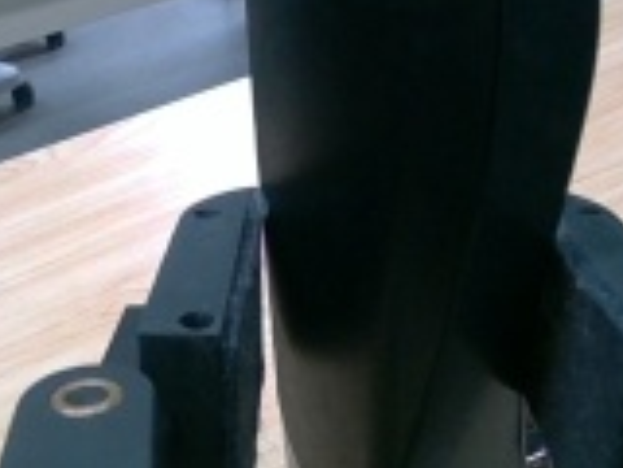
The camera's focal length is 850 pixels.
Distance of the spot at (x=418, y=415) relative to the spot at (x=25, y=103), in cm?
Answer: 205.9 cm
Give the depth of the spot at (x=25, y=103) relative to the camera. Use cm.
Answer: 199.8 cm
Out of the spot at (x=130, y=1) and the spot at (x=375, y=450), which one is the farther away?
Answer: The spot at (x=130, y=1)
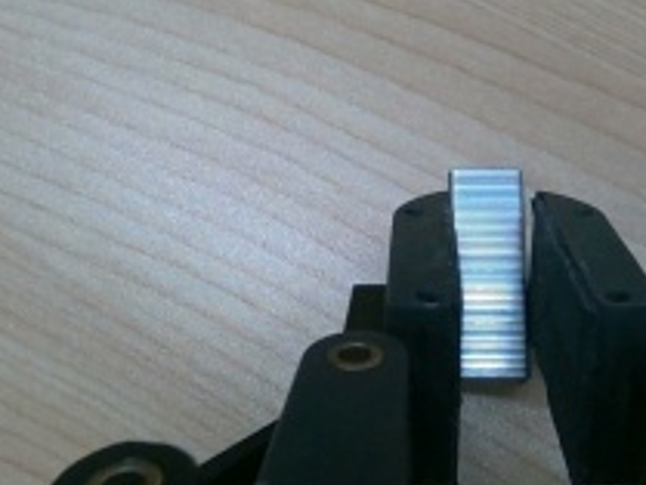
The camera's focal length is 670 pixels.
Distance of the spot at (x=109, y=273) relative to the spot at (x=17, y=449), in cm?
Answer: 3.2 cm
Give the depth of the spot at (x=508, y=468) relative to the camera. Use cm.
Answer: 10.7 cm
Out of the spot at (x=205, y=381) and the spot at (x=635, y=359), which one is the farther away?
Answer: The spot at (x=205, y=381)
